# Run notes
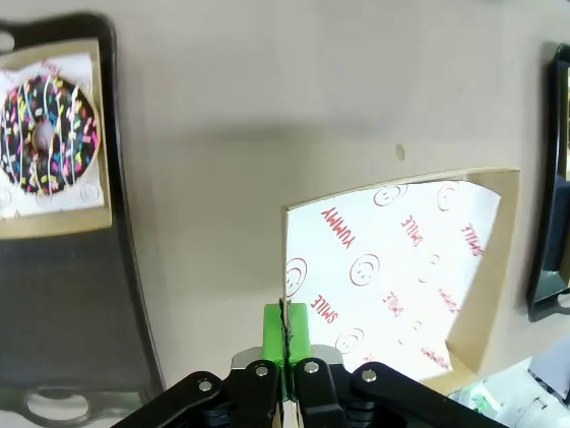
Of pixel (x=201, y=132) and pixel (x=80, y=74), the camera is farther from pixel (x=201, y=132).
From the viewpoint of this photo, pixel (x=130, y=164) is 292 mm away.
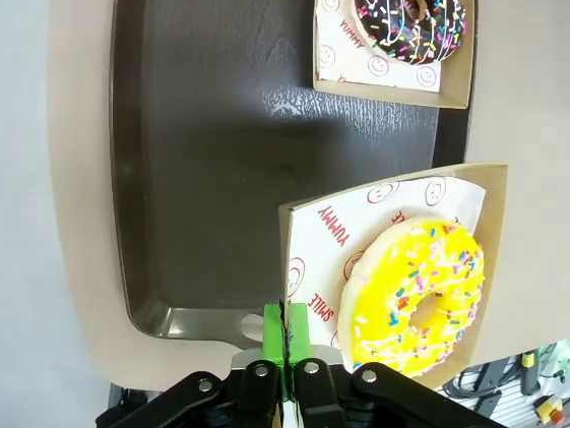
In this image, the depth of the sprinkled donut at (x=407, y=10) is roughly 226 mm.
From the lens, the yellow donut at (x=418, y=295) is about 157 mm away.
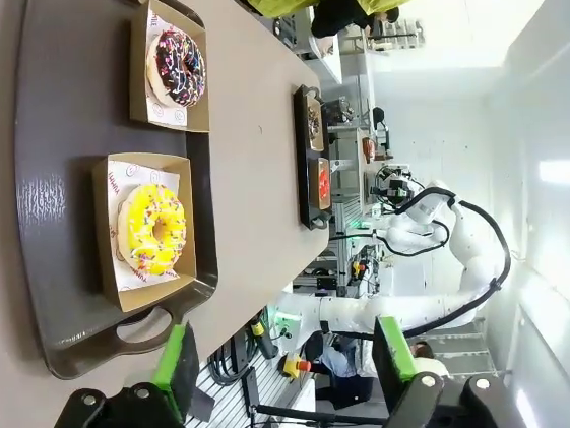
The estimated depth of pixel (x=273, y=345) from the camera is 1057 mm.
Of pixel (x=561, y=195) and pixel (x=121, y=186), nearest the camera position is pixel (x=121, y=186).
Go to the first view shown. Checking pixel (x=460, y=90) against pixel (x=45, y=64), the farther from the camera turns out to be pixel (x=460, y=90).
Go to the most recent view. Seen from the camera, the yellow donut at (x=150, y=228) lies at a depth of 346 mm.
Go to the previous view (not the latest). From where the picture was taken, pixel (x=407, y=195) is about 152 mm away.
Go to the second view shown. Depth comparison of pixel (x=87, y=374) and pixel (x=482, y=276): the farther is pixel (x=87, y=374).
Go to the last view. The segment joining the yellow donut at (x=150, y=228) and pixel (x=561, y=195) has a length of 3680 mm.
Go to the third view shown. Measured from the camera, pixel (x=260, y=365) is 1044 mm away.
